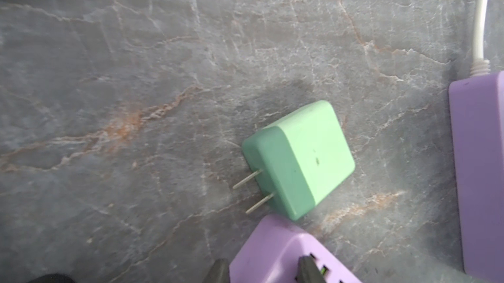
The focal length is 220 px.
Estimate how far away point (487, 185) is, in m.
0.17
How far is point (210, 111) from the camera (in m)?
0.11
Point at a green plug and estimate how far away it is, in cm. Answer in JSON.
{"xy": [298, 157], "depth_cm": 10.1}
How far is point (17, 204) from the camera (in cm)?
8.6
